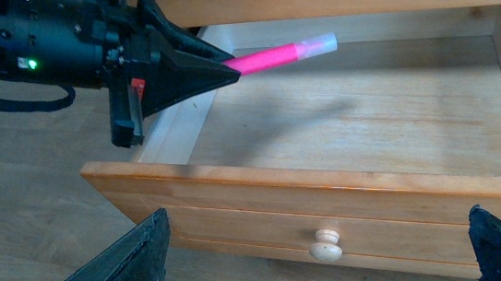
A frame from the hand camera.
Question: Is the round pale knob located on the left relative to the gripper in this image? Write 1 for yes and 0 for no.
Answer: 0

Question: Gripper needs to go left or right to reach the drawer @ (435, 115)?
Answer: right

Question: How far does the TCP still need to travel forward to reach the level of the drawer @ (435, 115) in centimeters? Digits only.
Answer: 26.3

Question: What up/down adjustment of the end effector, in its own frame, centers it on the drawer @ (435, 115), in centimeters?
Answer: down by 10.1

